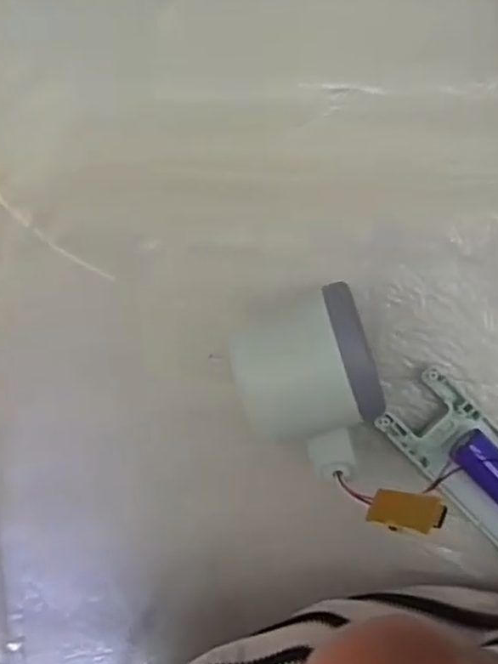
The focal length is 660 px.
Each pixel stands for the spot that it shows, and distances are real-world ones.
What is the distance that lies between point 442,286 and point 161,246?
0.132m

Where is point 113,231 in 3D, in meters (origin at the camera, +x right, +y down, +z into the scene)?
(-0.063, -0.047, 0.312)

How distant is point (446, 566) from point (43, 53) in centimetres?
29.9

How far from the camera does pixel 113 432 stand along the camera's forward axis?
31.9 cm

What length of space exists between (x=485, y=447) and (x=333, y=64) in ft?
0.602

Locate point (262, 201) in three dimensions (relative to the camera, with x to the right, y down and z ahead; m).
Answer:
(0.006, -0.060, 0.307)

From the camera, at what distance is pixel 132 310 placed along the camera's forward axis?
1.041 feet

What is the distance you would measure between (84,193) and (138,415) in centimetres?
10.6

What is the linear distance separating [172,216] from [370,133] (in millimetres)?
98

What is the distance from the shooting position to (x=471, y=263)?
29.1 cm

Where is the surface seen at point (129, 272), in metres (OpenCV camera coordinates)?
(-0.056, -0.028, 0.315)

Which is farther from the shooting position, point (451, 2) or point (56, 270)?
point (56, 270)

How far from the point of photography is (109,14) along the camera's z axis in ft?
0.974

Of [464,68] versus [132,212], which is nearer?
[464,68]

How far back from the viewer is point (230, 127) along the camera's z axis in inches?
11.93

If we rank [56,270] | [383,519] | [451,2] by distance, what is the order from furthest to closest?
1. [56,270]
2. [451,2]
3. [383,519]

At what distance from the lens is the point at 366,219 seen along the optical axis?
0.298m

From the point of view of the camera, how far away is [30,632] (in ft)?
1.073

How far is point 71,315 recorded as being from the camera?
12.53 inches

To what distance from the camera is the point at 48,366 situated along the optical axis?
31.9 centimetres

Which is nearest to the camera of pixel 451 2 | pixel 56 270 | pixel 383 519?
pixel 383 519

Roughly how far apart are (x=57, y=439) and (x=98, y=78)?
16.7cm

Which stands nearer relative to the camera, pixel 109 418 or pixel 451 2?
pixel 451 2
